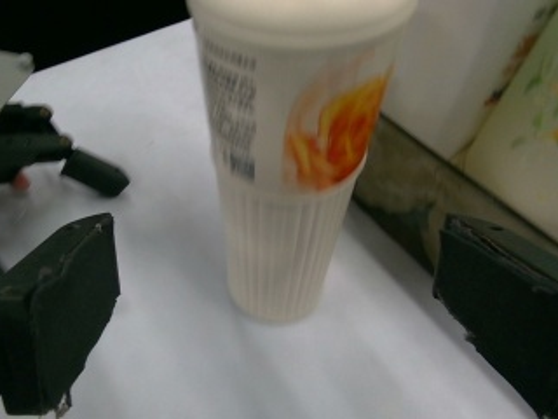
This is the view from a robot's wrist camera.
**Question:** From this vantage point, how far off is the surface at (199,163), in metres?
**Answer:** Estimated at 0.279m.

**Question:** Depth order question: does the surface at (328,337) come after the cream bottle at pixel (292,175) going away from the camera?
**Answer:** yes

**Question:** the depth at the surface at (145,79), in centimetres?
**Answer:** It's roughly 33.8cm from the lens.

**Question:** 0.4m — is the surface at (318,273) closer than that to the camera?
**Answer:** yes

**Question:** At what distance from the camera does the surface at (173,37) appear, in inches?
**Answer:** Estimated at 15.0in.

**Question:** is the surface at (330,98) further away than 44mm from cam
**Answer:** yes

